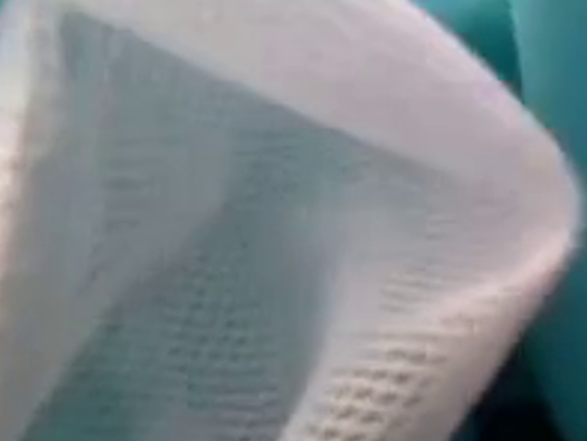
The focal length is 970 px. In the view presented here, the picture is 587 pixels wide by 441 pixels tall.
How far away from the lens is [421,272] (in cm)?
7.0

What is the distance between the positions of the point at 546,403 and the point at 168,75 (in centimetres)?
4.5

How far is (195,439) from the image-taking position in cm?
7.7

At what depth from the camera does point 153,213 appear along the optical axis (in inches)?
2.99

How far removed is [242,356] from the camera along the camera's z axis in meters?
0.08

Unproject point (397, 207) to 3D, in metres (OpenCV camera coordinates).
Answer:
(0.008, -0.001, 0.071)

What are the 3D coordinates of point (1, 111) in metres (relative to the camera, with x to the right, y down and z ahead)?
(-0.019, -0.007, 0.071)

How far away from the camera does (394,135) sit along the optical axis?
0.226 ft

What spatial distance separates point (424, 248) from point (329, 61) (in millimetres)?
15

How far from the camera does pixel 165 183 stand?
0.08 metres

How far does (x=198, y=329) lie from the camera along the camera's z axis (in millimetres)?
77

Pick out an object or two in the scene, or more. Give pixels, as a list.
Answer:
- white mesh fabric [31, 314]

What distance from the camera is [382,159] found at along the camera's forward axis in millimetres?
71
